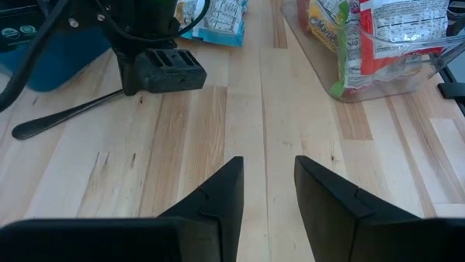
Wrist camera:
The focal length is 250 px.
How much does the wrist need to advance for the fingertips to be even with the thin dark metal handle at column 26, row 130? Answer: 6.0 inches.
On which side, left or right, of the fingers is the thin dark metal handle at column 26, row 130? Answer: For the thin dark metal handle at column 26, row 130, it's left.
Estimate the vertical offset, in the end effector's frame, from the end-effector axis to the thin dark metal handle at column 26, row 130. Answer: The gripper's vertical error to the thin dark metal handle at column 26, row 130, expressed in its own frame, is 1.6 inches down.
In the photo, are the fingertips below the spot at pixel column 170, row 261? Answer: No.
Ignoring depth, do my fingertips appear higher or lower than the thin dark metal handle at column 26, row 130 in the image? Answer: In the image, the fingertips appear lower than the thin dark metal handle at column 26, row 130.
